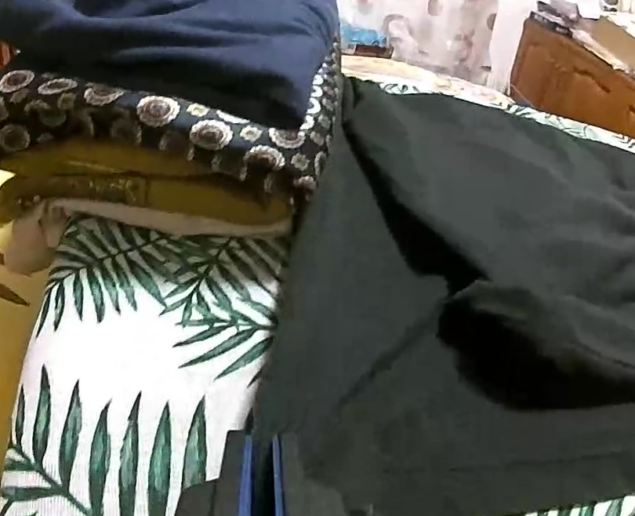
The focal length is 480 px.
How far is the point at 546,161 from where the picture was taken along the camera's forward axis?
329 millimetres

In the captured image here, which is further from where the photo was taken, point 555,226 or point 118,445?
point 555,226

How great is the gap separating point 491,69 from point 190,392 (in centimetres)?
239.6

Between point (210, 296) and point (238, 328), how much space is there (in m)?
0.021

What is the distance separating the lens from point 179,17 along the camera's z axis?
0.195 m

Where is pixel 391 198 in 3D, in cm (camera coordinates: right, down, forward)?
(3.8, -3.0, 24.5)

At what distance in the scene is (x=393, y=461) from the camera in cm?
14.8

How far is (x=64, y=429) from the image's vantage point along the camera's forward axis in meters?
0.135

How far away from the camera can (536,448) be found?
160 millimetres

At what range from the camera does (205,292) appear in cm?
19.7

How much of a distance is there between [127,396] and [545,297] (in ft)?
0.550

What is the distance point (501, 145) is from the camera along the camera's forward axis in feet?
1.051

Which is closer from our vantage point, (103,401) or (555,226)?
(103,401)

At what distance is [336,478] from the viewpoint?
0.138m

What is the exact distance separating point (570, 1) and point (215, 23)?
87.57 inches

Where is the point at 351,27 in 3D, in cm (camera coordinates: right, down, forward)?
(16.7, -100.0, 192.8)

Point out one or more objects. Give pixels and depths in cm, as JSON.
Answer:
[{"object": "palm-leaf bedcover", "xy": [134, 383], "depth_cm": 15.6}]

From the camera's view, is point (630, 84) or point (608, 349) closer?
point (608, 349)
